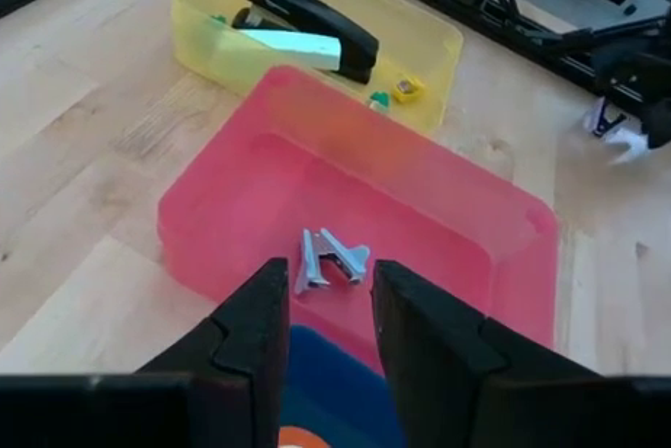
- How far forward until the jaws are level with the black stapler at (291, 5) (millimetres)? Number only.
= 396
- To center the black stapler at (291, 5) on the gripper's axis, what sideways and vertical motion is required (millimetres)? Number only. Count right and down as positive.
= [-5, -69]
